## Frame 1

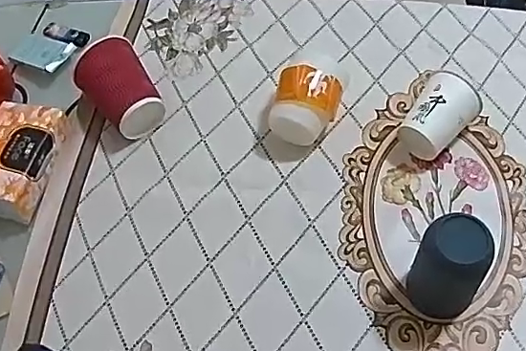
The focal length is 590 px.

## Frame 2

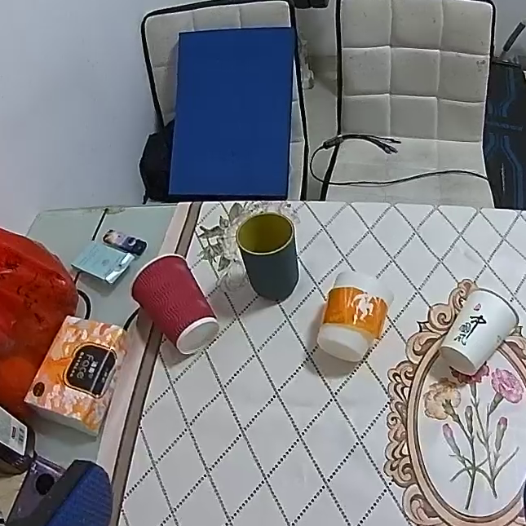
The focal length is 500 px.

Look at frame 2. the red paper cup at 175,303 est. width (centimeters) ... 7.0
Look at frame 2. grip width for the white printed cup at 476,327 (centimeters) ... 6.0
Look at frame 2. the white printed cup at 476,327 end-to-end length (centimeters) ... 9.9
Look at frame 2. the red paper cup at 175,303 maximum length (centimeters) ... 12.2
